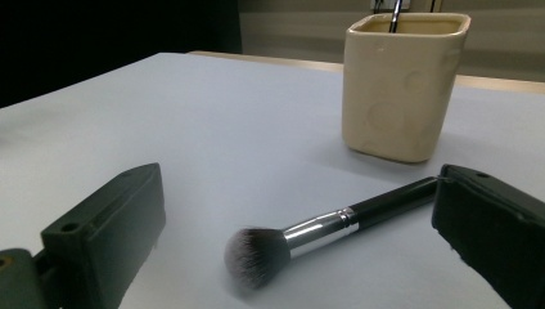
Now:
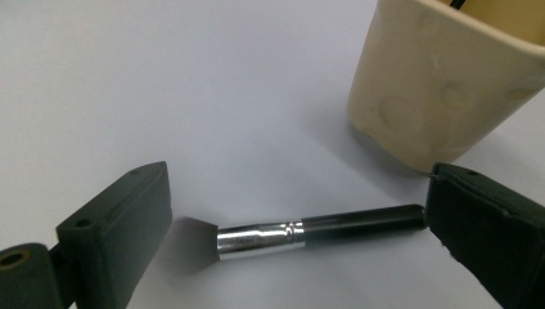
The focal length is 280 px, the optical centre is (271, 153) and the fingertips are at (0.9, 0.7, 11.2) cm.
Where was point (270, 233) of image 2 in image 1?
[328, 220]
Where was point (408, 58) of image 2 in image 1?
[376, 70]
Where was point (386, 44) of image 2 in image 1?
[360, 68]
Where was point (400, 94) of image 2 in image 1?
[380, 99]
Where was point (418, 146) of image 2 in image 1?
[405, 139]
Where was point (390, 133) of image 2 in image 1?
[382, 136]
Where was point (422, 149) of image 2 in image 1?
[409, 142]
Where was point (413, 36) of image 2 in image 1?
[375, 55]
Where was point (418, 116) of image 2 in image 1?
[397, 109]
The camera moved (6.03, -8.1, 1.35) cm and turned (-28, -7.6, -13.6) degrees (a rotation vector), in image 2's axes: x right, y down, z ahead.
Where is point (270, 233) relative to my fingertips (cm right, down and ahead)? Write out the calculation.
Same point in image 1: (328, 220)
Lens distortion: small
Corrected for the turn = (328, 220) rotated by (28, 7.6, 13.6) degrees = (366, 98)
Shift in y = 98 - 233 = -135 px
Pixels from centre = 98 - 153 = -55 px
Depth = (focal length * move down - pixels from centre * move ahead) / shift = (280 * (-8.1) - (-55) * 1.35) / (-135) = (-2268 - (-74.25)) / (-135) = -2193.75 / (-135) = 16.2 cm
Right of the camera = (x - centre x) * depth / focal length = (270 - 271) * 16.2 / 280 = -0.1 cm
Down from the camera = (y - centre y) * depth / focal length = (233 - 153) * 16.2 / 280 = 4.6 cm
Offset = (right, down, depth) - fingertips = (-0.1, 4.6, 16.2) - (0.9, 0.7, 11.2) = (-1.0, 3.9, 5.0) cm
If I closed now, would that point be between the fingertips? no
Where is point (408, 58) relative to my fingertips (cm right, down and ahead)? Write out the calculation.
Same point in image 1: (376, 70)
Lens distortion: small
Corrected for the turn = (376, 70) rotated by (28, 7.6, 13.6) degrees = (509, -87)
Shift in y = -87 - 58 = -145 px
Pixels from centre = -87 - 153 = -240 px
Depth = (focal length * move down - pixels from centre * move ahead) / shift = (280 * (-8.1) - (-240) * 1.35) / (-145) = (-2268 - (-324)) / (-145) = -1944 / (-145) = 13.4 cm
Right of the camera = (x - centre x) * depth / focal length = (408 - 271) * 13.4 / 280 = 6.6 cm
Down from the camera = (y - centre y) * depth / focal length = (58 - 153) * 13.4 / 280 = -4.5 cm
Offset = (right, down, depth) - fingertips = (6.6, -4.5, 13.4) - (0.9, 0.7, 11.2) = (5.7, -5.2, 2.2) cm
If I closed now, would that point be between the fingertips? no
